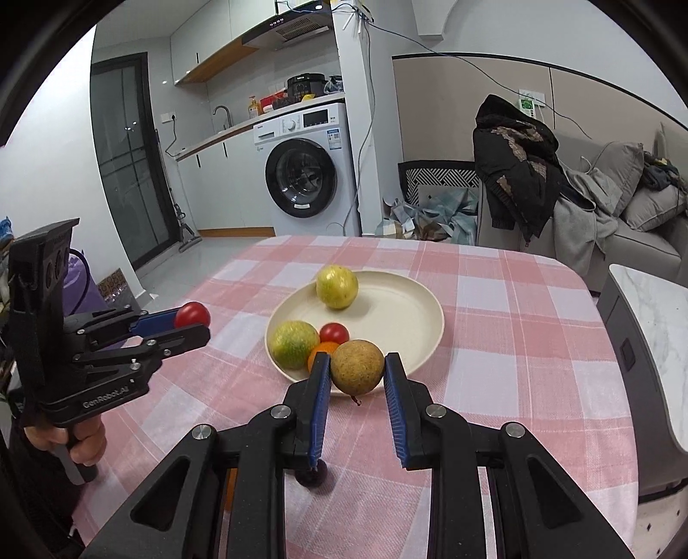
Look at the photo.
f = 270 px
- Can you measure the spot at pixel (x=422, y=122) to the spot at pixel (x=273, y=438)? Report lengths in cm.
- 193.8 centimeters
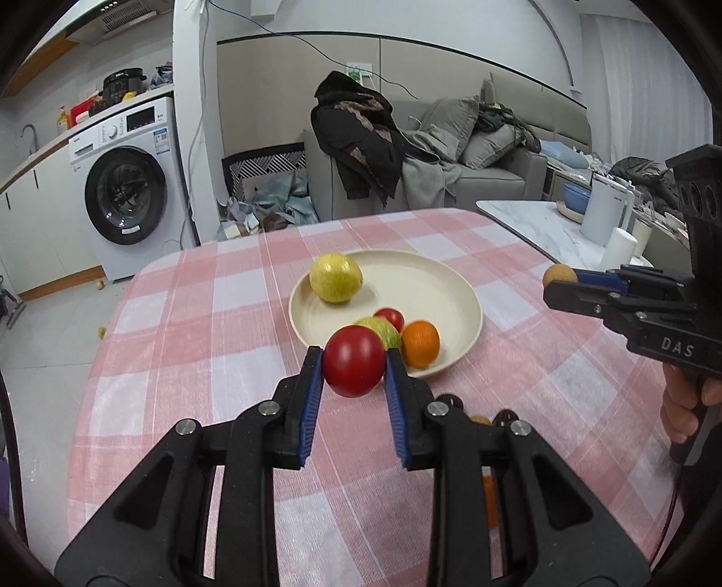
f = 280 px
- Can you measure the spot at pixel (x=459, y=189) to the spot at pixel (x=335, y=239)? Report lengths in cm.
- 107.1 centimeters
